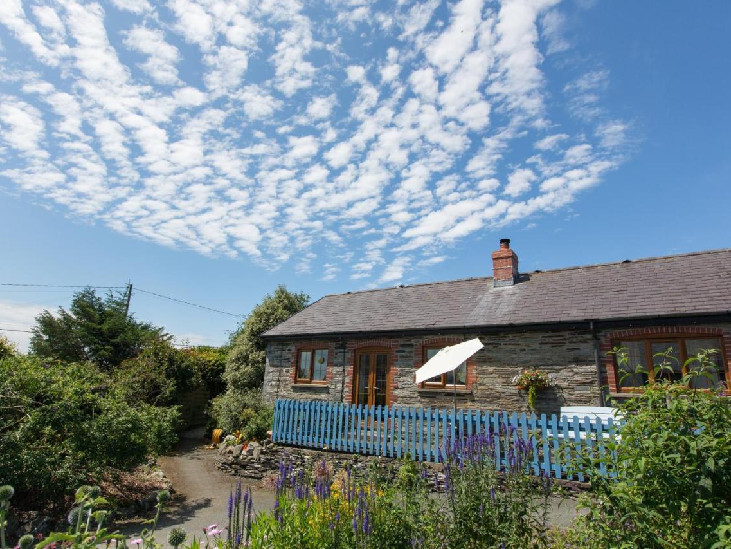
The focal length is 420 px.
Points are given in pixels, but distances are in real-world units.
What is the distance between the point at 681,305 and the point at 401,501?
8.57 metres

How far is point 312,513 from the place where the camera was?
4272 millimetres

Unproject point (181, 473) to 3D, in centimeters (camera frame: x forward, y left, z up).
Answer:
(1060, 462, -501)

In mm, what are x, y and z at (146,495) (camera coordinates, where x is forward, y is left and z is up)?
(7940, 4108, -4171)

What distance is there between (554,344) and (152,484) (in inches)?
380

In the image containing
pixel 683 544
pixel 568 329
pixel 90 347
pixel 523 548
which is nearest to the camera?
pixel 683 544

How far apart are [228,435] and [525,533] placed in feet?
34.5

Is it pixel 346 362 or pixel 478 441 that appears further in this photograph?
pixel 346 362

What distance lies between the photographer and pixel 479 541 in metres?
3.72

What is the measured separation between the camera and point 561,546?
4.01 metres

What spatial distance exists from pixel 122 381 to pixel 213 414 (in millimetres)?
3832

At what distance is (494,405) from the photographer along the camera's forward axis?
10.9m

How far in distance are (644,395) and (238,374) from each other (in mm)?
16206

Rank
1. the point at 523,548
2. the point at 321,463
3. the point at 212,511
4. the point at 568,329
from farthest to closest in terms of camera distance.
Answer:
the point at 568,329 > the point at 212,511 > the point at 321,463 > the point at 523,548

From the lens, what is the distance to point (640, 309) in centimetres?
977

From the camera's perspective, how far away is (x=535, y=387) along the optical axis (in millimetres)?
10232

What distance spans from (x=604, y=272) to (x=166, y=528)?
12744mm

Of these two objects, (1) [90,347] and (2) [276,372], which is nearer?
(2) [276,372]

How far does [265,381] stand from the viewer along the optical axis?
605 inches

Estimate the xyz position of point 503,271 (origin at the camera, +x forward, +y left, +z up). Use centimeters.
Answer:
(1390, -462, 9)

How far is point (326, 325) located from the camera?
1462 centimetres

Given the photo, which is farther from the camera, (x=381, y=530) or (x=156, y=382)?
(x=156, y=382)

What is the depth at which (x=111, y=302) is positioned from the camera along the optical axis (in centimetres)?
2035
